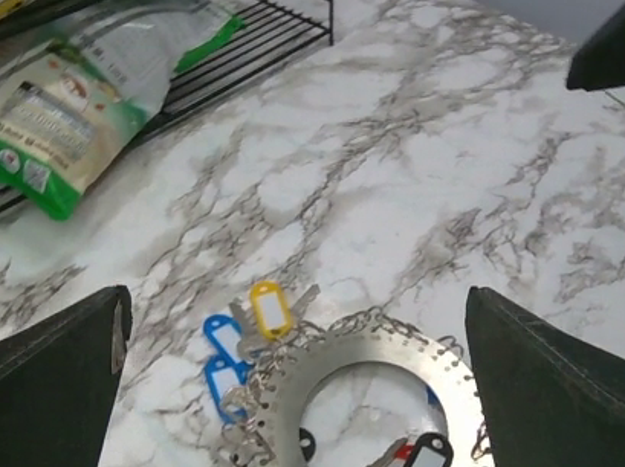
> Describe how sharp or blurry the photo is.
Slightly soft and blurry
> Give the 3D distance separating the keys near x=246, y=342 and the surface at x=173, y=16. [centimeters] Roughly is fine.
29 cm
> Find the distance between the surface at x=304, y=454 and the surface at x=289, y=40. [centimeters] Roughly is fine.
44 cm
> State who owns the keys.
Can't tell from the photo
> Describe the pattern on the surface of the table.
It has a white marble pattern with grey and brownish veins.
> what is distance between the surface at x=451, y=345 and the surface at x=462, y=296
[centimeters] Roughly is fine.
5 cm
